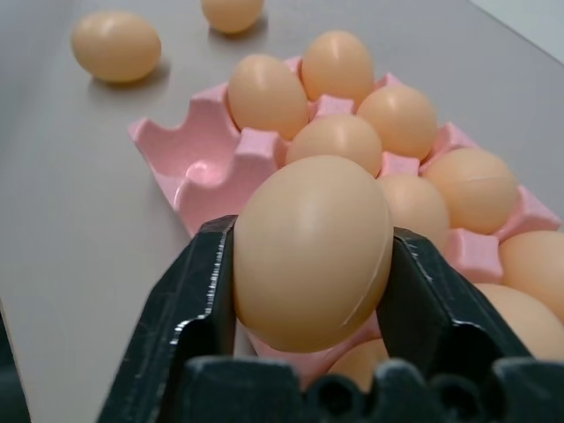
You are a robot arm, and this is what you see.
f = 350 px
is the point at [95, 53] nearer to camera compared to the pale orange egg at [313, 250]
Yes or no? no
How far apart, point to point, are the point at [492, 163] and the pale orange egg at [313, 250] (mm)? 115mm
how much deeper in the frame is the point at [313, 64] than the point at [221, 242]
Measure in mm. 107mm
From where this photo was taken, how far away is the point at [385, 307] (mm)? 83mm
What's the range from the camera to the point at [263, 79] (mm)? 170mm
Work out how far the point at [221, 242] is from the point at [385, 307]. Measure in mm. 42mm
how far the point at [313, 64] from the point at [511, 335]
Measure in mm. 160mm
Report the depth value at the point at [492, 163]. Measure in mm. 146mm
